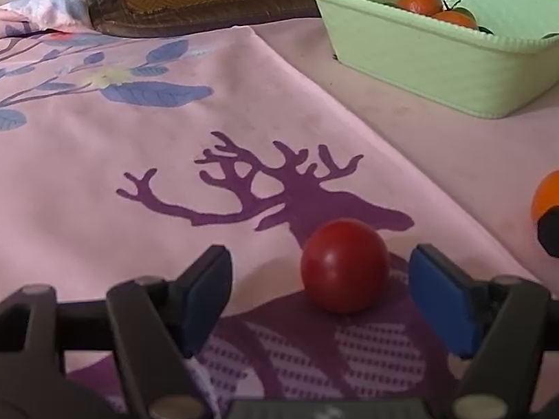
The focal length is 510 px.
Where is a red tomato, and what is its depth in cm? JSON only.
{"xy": [344, 266], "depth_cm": 14.6}
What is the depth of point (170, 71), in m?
0.315
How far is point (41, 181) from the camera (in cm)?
20.5
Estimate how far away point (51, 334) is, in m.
0.074
